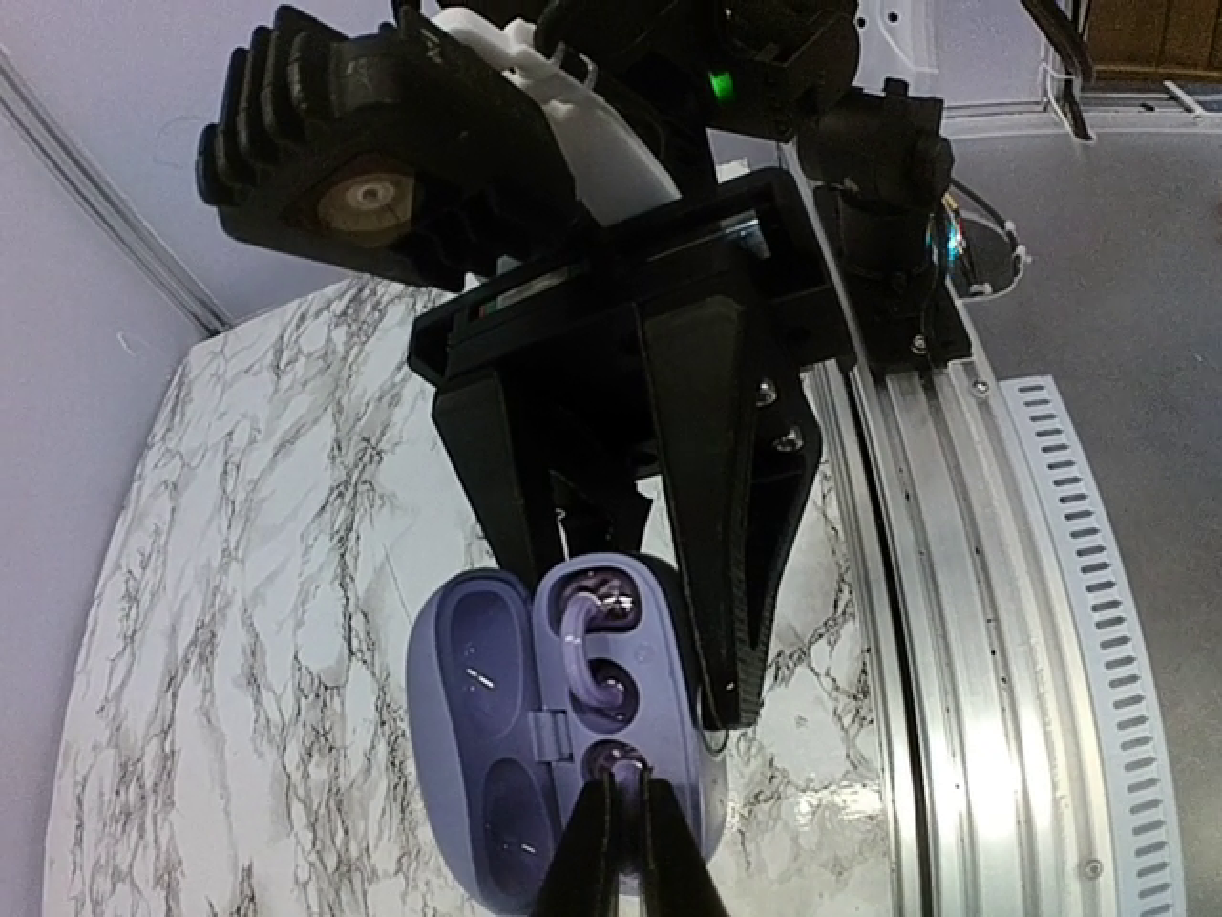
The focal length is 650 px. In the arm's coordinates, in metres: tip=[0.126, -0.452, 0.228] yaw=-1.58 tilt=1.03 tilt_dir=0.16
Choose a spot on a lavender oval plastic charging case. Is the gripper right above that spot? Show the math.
Lavender oval plastic charging case: at (506, 746)
Spot straight below the gripper: (753, 826)
Offset right in the picture ~ -0.021 m
Offset up in the picture ~ 0.011 m
Picture right, in the arm's axes = (cos(yaw), sin(yaw)) = (cos(-1.58), sin(-1.58)) = (-0.009, -1.000)
Picture up, in the arm's axes = (-sin(yaw), cos(yaw)) = (1.000, -0.009)
Move = offset right * picture right + offset up * picture up = -0.021 * (-0.009, -1.000) + 0.011 * (1.000, -0.009) = (0.011, 0.021) m
New position = tip + move = (0.126, -0.452) + (0.011, 0.021) = (0.137, -0.431) m
Distance to move = sqrt(0.011**2 + 0.021**2) = 0.024 m
Lined up (within 0.02 m)? 0.024 >= 0.02, so no
